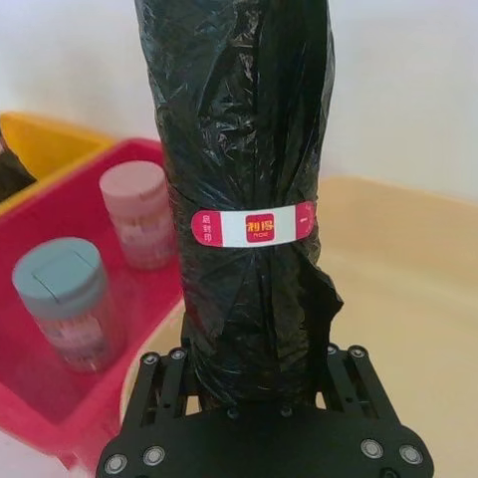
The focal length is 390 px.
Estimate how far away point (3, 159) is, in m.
0.341
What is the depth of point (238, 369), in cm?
12.2
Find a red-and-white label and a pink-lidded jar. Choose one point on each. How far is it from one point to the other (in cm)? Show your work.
Red-and-white label: at (286, 224), depth ≈ 10.0 cm
Pink-lidded jar: at (132, 186), depth ≈ 29.2 cm
Difference across the image ≈ 9.6 cm
Depth difference = 29.2 - 10.0 = 19.2 cm
Straight-line distance = √(difference across the image² + depth difference²) = √(9.6² + 19.2²) = 21.5 cm
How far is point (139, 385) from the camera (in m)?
0.136
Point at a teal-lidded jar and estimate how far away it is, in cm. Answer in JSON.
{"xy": [60, 279], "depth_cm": 21.9}
